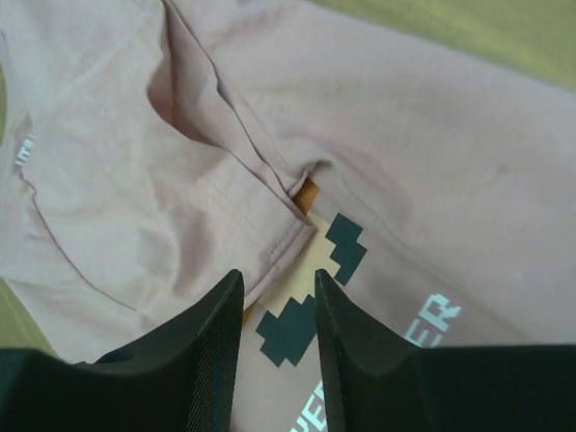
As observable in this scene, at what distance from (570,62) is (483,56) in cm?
3.1

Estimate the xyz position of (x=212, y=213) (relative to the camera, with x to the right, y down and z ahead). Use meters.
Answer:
(-0.039, -0.001, 0.210)

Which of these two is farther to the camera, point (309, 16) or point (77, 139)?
point (77, 139)

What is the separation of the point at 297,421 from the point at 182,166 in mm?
141

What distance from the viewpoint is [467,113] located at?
0.160 metres

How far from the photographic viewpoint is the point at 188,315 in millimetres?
101

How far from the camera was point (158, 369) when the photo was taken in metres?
0.064

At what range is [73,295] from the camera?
27.4cm

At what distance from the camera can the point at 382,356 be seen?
0.073 metres

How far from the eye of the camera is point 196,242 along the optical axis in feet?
0.695

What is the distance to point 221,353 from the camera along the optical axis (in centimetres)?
10.9

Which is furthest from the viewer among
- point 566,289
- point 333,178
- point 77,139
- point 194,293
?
point 77,139

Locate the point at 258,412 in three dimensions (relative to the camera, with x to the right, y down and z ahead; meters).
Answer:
(-0.015, 0.101, 0.206)

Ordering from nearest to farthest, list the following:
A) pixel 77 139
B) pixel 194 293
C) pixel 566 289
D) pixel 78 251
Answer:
pixel 566 289, pixel 194 293, pixel 77 139, pixel 78 251

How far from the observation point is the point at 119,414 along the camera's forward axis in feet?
0.167

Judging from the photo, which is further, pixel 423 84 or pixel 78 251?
pixel 78 251

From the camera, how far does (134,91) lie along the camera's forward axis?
225 millimetres

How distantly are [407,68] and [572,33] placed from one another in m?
0.060

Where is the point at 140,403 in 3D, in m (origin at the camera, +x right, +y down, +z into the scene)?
(-0.020, 0.025, 0.055)

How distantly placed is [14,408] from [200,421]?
0.187 feet

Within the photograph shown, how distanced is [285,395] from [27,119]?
0.268 metres

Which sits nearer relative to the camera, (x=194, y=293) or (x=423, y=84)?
(x=423, y=84)
